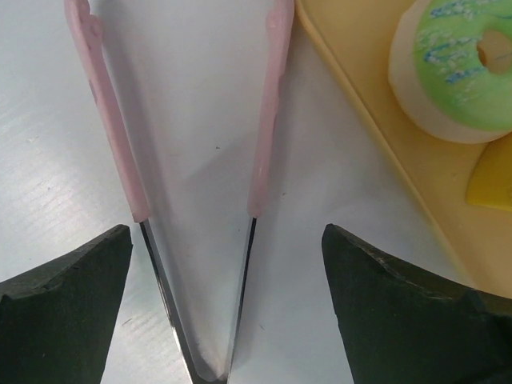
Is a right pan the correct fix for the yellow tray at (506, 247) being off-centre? yes
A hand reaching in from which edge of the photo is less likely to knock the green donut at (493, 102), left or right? left
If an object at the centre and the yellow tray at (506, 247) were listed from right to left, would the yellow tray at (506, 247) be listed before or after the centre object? before
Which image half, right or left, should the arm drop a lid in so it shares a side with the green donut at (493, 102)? right
